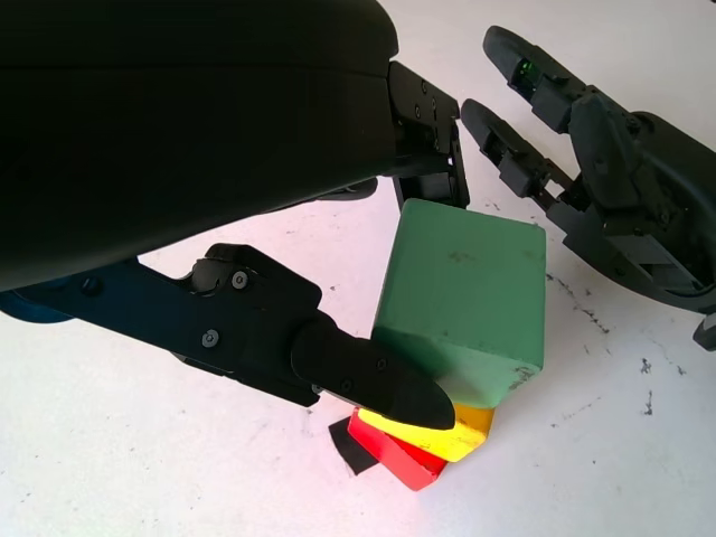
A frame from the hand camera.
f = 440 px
**the depth at the point at (639, 87)? Reply in plain English.**
Estimated at 17.5 inches.

**the depth at the point at (326, 254)? Reply in plain English.**
Estimated at 11.3 inches.

**the depth at the point at (555, 307)? Reply in plain English.**
Estimated at 11.6 inches.

**the depth at the point at (316, 250)? Reply in plain English.**
Estimated at 11.4 inches.

**the depth at the point at (622, 496)? Reply in plain English.**
Estimated at 9.2 inches.

**the depth at the point at (634, 422)? Reply in plain English.**
Estimated at 10.0 inches.

**Let me check the distance from the point at (555, 307) to the point at (326, 254). Reply in plain English.**
About 6.2 inches apart.

